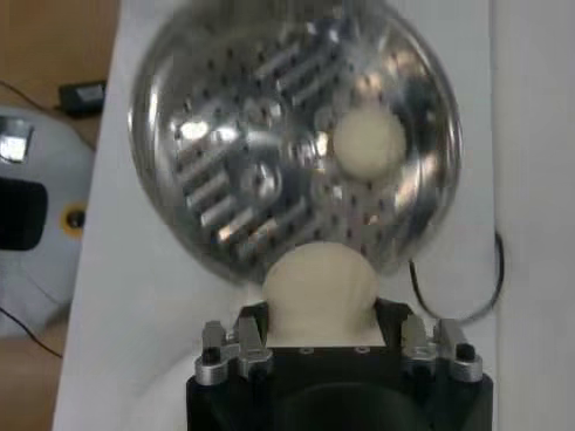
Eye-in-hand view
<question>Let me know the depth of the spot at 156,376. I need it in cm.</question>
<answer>48.6</answer>
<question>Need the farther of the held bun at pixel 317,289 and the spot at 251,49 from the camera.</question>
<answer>spot at 251,49</answer>
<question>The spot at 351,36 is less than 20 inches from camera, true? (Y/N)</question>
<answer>Y.</answer>
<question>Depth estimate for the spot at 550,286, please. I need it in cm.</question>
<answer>54.1</answer>
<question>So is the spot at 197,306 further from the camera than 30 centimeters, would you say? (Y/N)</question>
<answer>Y.</answer>
